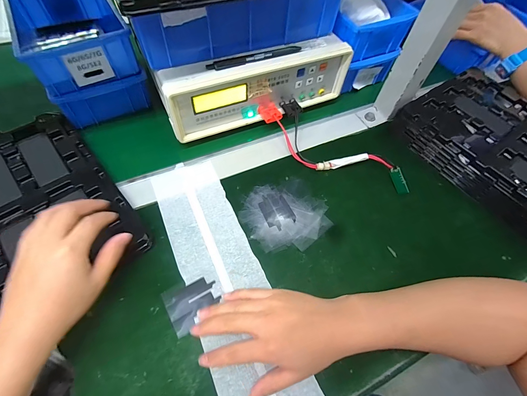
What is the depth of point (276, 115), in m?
0.398
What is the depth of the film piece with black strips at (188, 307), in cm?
30.6
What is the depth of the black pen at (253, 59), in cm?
37.9
